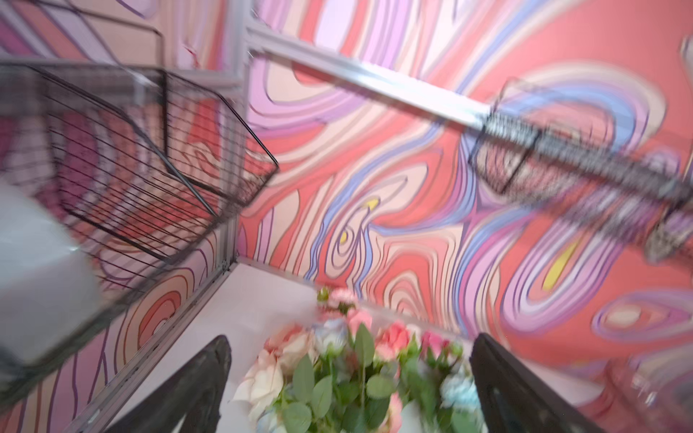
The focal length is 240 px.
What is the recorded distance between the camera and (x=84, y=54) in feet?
0.71

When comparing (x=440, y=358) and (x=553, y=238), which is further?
(x=553, y=238)

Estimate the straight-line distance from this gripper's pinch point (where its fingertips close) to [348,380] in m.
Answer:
0.39

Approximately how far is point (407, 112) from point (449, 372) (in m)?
0.48

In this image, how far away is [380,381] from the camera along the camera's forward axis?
37.3cm

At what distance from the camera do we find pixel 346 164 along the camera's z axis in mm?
514

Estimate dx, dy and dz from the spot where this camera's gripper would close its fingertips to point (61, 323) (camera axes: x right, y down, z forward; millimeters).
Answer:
(-133, -2, 19)

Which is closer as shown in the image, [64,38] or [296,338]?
[64,38]

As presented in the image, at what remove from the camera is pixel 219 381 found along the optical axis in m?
0.09

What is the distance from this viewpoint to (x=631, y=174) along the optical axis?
1.346 ft

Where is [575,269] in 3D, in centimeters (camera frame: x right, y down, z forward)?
(50.2, 11.8, 53.7)

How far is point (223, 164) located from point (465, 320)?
0.67 m

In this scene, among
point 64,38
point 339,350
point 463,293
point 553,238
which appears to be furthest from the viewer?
point 463,293

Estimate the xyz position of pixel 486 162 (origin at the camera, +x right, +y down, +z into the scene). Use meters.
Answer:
(0.270, -0.092, 0.477)

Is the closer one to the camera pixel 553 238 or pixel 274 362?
pixel 274 362

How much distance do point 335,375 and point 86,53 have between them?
1.612 feet

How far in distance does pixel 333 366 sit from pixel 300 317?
0.432 feet

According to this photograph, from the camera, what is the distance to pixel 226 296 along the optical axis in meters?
0.51

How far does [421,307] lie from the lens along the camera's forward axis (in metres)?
0.63

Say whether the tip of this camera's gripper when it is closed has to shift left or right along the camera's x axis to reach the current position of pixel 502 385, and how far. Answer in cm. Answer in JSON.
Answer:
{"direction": "right", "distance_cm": 4.9}

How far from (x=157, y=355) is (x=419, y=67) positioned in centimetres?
63.6

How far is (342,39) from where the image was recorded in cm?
42.3

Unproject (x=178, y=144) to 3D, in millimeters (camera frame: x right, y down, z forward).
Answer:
(-257, -95, 364)

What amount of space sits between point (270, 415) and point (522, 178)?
569mm

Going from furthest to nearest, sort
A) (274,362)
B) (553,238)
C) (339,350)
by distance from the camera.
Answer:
1. (553,238)
2. (339,350)
3. (274,362)

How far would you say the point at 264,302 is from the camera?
52.5 centimetres

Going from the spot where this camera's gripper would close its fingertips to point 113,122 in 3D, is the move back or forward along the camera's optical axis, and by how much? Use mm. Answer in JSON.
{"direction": "forward", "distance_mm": 156}
